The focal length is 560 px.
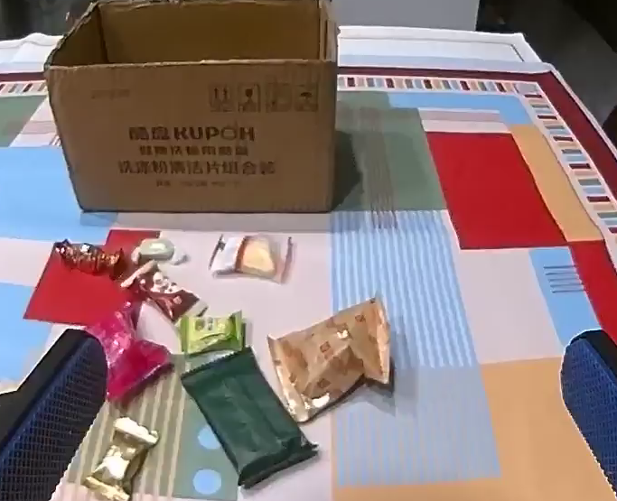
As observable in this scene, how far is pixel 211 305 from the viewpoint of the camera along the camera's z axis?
1.344 feet

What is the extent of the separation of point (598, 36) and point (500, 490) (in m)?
3.047

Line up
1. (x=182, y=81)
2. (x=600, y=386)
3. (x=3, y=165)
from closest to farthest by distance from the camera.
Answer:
(x=600, y=386), (x=182, y=81), (x=3, y=165)

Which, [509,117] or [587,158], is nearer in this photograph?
[587,158]

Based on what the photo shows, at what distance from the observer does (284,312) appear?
0.406 m

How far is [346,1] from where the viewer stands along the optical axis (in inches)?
56.17

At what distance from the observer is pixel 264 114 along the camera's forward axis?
1.337 feet

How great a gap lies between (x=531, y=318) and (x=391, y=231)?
0.449 ft

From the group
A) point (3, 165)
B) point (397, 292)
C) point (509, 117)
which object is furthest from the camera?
point (509, 117)

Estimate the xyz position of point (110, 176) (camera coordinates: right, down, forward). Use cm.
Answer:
(-16.8, -5.9, 45.0)

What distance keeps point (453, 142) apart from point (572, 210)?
0.488 feet

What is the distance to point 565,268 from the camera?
1.411 feet

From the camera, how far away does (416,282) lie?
42.6 centimetres

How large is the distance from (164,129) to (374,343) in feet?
0.741

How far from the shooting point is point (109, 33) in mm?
497

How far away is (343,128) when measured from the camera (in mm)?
585

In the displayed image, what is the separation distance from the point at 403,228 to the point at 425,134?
15.4 cm

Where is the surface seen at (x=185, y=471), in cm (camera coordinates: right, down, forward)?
(-7.4, 13.6, 31.5)

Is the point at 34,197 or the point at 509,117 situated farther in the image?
the point at 509,117

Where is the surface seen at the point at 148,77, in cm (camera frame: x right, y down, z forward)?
(-11.9, -12.4, 38.2)

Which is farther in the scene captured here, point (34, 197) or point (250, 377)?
point (34, 197)

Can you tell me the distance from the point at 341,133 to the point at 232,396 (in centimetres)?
32.9

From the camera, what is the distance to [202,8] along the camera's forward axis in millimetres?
483
